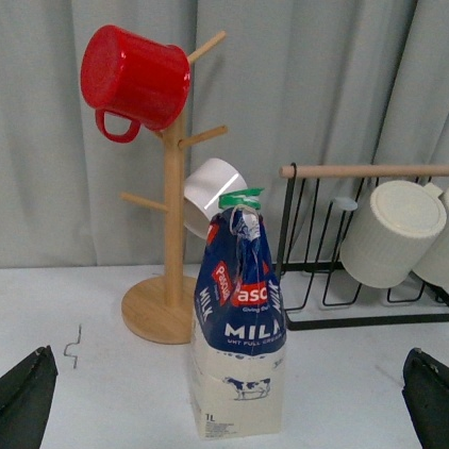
Operator: The wooden mug tree stays put while the red mug is moved to it. Is that move closer to the camera or farther from the camera?
Robot: farther
Operator: Is the width of the cup smaller than 20 cm? Yes or no?
Robot: Yes.
Operator: With the cup as the reference, is the red mug to its left or right in the image?
Robot: left
Operator: Looking from the red mug in the image, is the cup up or down?
Robot: down
Operator: which way does the cup need to move to get to the wooden mug tree? left or right?
Robot: left
Operator: In the image, should the red mug move up or down to reach the wooden mug tree?
Robot: down
